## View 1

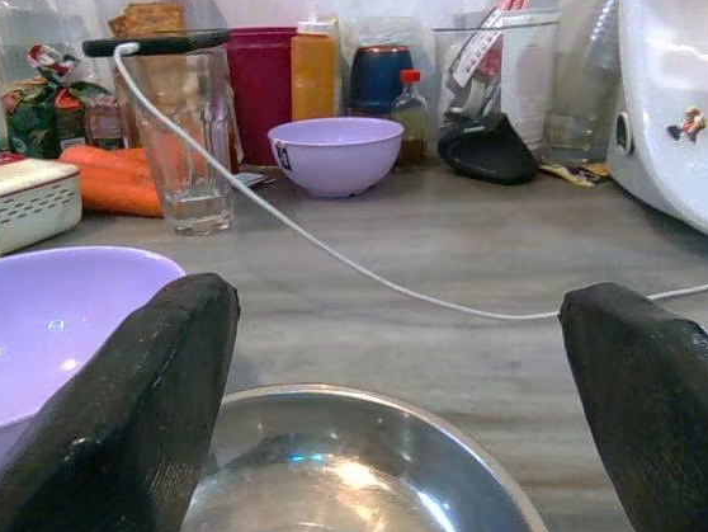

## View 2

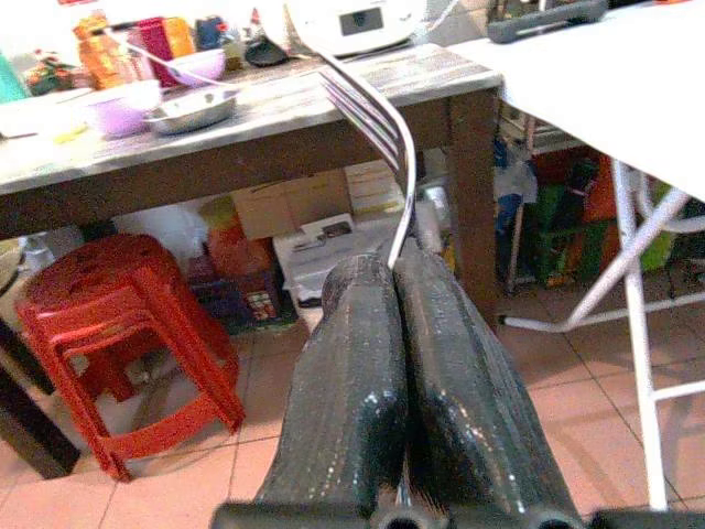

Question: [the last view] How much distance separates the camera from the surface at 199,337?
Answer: From the lens, the surface at 199,337 is about 97.7 cm away.

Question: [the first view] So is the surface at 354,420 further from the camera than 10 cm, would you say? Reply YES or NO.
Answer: YES.

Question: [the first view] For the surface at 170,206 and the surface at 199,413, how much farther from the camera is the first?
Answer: The front-to-back separation from the surface at 199,413 back to the surface at 170,206 is 36.4 cm.

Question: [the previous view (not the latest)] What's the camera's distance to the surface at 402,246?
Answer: Relative to the camera, the surface at 402,246 sits at a depth of 40.2 cm.

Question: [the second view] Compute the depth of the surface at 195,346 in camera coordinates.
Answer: The depth of the surface at 195,346 is 95.6 cm.

